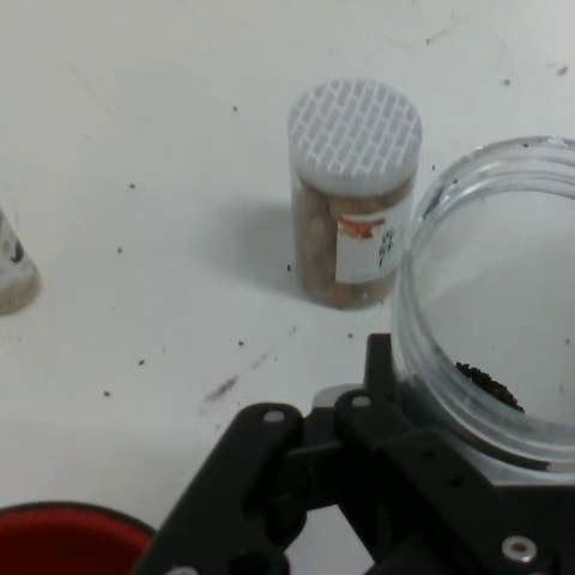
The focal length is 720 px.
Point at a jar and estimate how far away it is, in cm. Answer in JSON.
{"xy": [352, 128], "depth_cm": 33.9}
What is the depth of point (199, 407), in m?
0.38
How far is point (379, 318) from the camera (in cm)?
42.2
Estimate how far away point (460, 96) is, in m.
0.53
